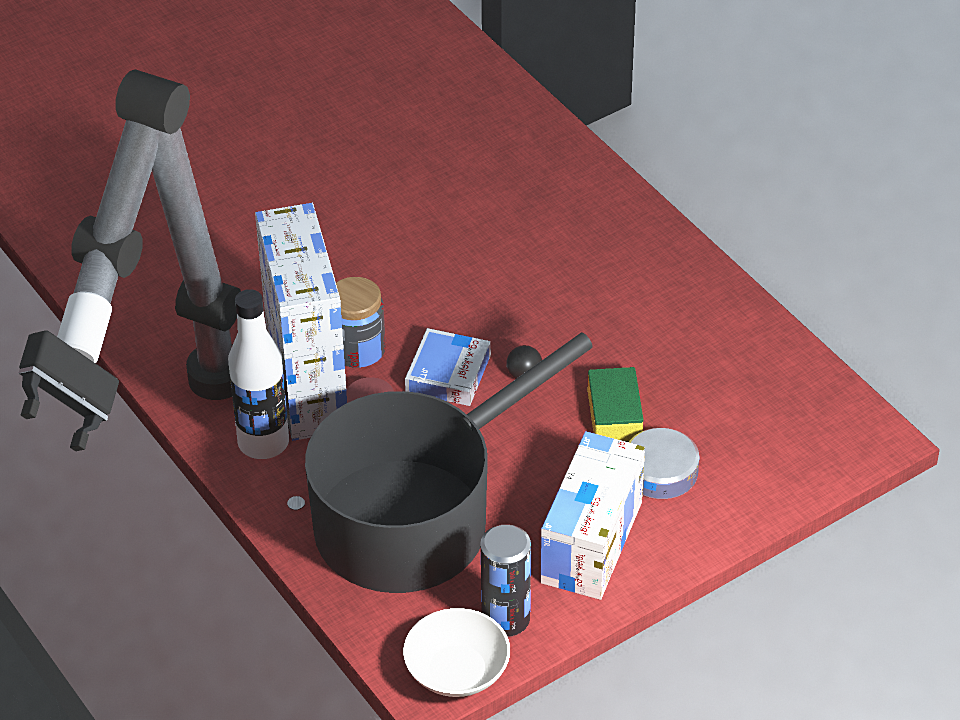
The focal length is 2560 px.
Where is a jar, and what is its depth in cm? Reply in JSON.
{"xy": [361, 321], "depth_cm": 300.0}
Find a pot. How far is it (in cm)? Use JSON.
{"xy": [408, 482], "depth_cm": 292.6}
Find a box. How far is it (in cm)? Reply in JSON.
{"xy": [448, 366], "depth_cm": 302.3}
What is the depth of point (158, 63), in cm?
345.4
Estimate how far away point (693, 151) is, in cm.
453.8
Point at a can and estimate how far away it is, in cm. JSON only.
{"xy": [667, 462], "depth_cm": 290.2}
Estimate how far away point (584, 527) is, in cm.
275.8
